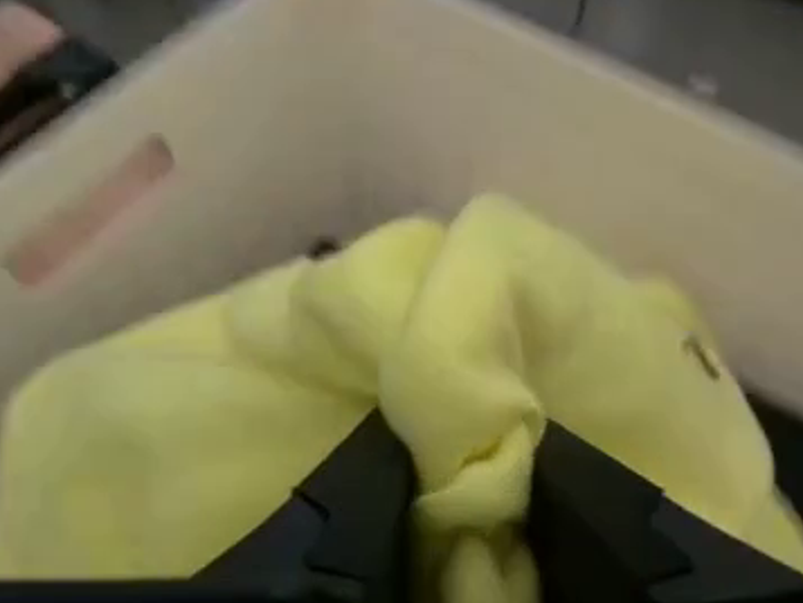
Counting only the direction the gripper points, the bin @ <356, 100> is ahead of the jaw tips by 263 mm.
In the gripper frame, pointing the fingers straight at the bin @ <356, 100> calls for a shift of 23 mm to the left and 26 mm up.
